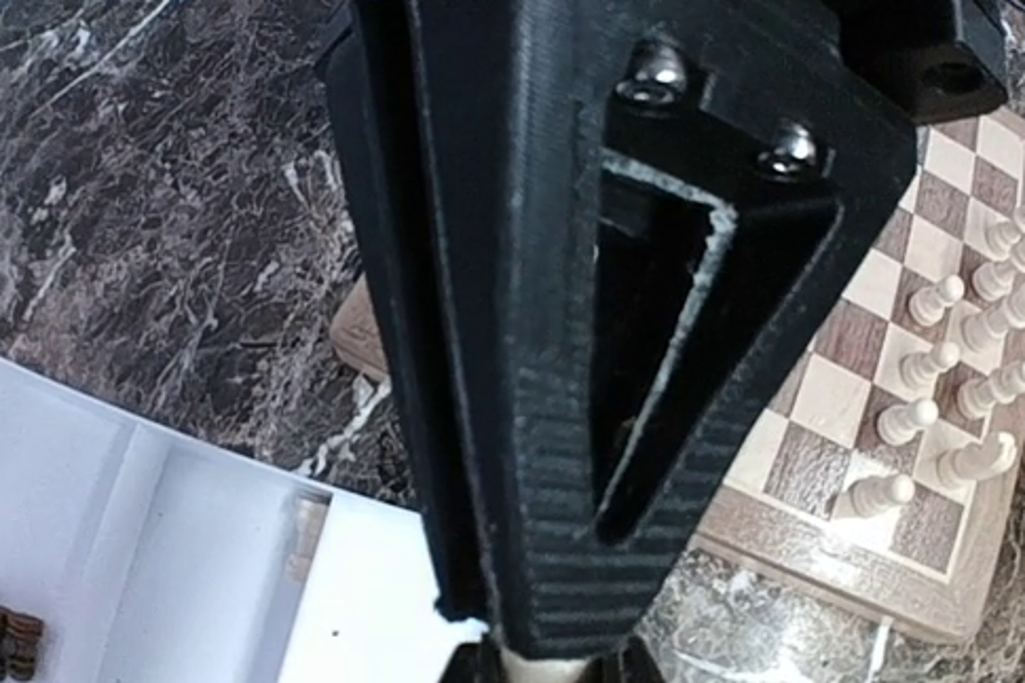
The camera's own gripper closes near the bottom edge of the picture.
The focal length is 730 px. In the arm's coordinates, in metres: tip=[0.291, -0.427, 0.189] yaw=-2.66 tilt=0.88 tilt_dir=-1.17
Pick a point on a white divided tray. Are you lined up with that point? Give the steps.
White divided tray: at (229, 650)
Spot straight below the gripper: (504, 638)
Offset right in the image ≈ -0.104 m
Offset up in the image ≈ -0.011 m
Image right, in the arm's axes = (cos(yaw), sin(yaw)) = (cos(-2.66), sin(-2.66)) = (-0.886, -0.463)
Image up, in the arm's axes = (-sin(yaw), cos(yaw)) = (0.463, -0.886)
Move = offset right × image right + offset up × image up = -0.104 × (-0.886, -0.463) + (-0.011) × (0.463, -0.886) = (0.087, 0.058) m
Target = tip + move = (0.291, -0.427) + (0.087, 0.058) = (0.378, -0.369) m
Distance to move = √(0.087² + 0.058²) = 0.105 m
Lined up (within 0.02 m)? 0.105 ≥ 0.02, so no
